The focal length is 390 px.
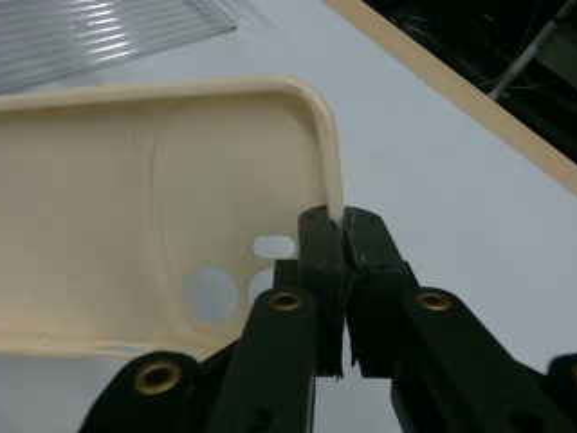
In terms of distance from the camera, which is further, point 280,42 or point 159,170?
point 280,42

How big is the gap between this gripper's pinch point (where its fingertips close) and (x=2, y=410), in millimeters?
167

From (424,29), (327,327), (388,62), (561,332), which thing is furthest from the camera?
(424,29)

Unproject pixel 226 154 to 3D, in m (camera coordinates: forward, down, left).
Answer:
(0.090, -0.014, 0.014)

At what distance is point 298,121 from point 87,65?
0.272 meters

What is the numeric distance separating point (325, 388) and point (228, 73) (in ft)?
0.837

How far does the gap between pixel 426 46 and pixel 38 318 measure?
6.258 ft

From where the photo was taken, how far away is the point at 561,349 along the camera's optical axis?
0.836 ft

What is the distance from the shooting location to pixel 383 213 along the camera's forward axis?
0.931 ft

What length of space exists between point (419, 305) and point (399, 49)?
0.460m

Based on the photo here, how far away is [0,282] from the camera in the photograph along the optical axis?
111 mm

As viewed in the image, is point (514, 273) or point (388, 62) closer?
point (514, 273)

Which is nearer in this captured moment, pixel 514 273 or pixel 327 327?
pixel 327 327

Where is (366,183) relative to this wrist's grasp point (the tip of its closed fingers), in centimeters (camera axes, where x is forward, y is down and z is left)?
(18.5, -3.2, -4.7)

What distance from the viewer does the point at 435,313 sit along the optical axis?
65 mm

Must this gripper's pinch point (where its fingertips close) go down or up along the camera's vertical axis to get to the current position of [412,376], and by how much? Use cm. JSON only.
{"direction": "down", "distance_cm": 2.1}

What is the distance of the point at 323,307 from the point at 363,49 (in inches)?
15.21

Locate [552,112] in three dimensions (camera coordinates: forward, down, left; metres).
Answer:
(1.715, -0.470, -1.196)

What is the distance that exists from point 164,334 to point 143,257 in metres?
0.023

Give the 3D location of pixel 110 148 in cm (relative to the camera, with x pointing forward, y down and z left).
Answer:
(9.5, -1.6, 4.2)

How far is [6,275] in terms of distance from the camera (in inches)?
4.31

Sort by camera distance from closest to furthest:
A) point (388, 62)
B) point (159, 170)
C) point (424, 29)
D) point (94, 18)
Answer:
point (159, 170)
point (94, 18)
point (388, 62)
point (424, 29)

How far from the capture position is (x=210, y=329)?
108mm

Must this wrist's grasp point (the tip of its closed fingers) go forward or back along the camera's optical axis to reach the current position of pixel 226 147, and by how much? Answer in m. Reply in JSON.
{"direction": "back", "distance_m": 0.022}

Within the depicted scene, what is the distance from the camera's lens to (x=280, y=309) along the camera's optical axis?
0.066m

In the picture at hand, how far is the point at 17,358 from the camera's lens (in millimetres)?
185

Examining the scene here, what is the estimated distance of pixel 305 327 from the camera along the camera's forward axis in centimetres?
6.1
